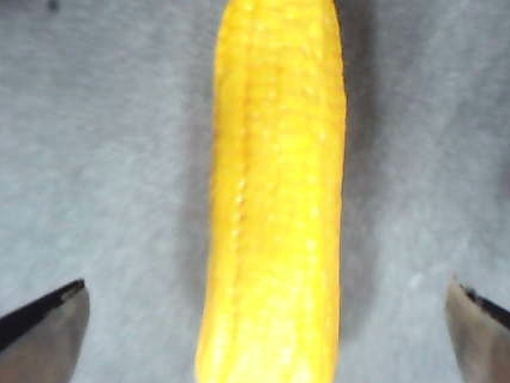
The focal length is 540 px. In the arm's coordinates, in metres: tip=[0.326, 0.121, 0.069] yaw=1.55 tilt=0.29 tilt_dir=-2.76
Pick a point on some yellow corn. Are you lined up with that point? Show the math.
Yellow corn: at (265, 357)
Spot straight below the gripper: (287, 299)
Gap right in the picture ≈ -0.005 m
Gap up in the picture ≈ -0.015 m
Picture right, in the arm's axes = (cos(yaw), sin(yaw)) = (cos(1.55), sin(1.55)) = (0.021, 1.000)
Picture up, in the arm's axes = (-sin(yaw), cos(yaw)) = (-1.000, 0.021)
Move = gap right · picture right + gap up · picture up = -0.005 · (0.021, 1.000) + (-0.015) · (-1.000, 0.021) = (0.015, -0.005) m
Target = tip + move = (0.326, 0.121) + (0.015, -0.005) = (0.341, 0.116) m
Length of the move = √(0.015² + (-0.005)²) = 0.016 m
Lined up (within 0.02 m)? 0.016 < 0.02, so yes
